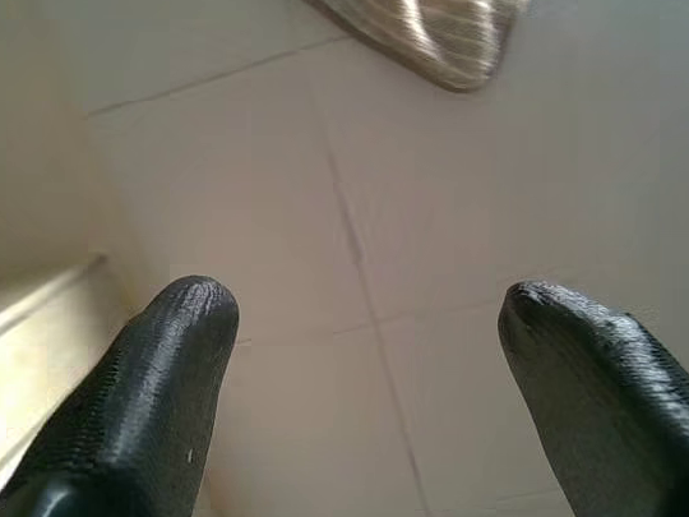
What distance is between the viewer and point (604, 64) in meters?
0.41

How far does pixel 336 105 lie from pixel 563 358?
1.245 ft

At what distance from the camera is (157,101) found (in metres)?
0.44

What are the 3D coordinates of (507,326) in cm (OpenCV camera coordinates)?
(3.2, 1.3, 10.4)

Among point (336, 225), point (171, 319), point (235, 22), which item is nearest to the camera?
point (171, 319)

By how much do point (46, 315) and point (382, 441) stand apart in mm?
340

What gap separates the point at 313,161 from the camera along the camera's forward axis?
1.471 ft

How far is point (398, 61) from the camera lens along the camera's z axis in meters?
0.40

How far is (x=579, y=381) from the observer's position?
75 mm

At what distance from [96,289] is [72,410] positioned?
18.06 inches

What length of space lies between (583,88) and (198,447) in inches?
16.92

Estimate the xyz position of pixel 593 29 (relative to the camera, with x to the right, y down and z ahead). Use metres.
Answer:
(0.194, -0.178, 0.398)

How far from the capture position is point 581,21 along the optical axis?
39.7 cm

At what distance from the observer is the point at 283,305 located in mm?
499

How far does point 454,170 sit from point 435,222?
0.161ft

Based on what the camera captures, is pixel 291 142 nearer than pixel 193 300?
No

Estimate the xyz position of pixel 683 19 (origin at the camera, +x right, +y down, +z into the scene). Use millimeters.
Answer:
(260, -183, 392)

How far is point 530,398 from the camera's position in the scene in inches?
3.71

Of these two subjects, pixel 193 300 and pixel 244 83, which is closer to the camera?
pixel 193 300

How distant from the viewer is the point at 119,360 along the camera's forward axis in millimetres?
67

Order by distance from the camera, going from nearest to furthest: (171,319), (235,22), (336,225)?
1. (171,319)
2. (235,22)
3. (336,225)

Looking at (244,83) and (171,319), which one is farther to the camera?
(244,83)

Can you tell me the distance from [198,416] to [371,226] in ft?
1.30
